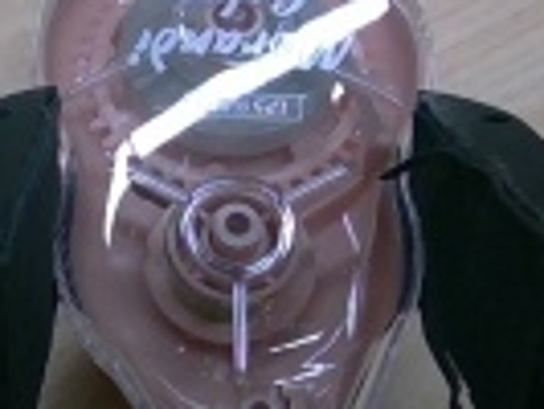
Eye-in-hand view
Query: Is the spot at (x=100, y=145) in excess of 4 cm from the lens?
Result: yes
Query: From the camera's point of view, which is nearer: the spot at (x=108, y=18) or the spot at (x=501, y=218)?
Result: spot at (x=501, y=218)
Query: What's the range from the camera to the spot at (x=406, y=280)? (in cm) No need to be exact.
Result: 10
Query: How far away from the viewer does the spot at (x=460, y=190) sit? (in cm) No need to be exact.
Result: 9
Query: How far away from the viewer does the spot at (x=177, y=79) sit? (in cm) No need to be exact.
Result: 10
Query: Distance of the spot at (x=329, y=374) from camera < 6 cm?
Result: no
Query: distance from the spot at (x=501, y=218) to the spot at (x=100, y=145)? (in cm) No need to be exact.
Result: 4
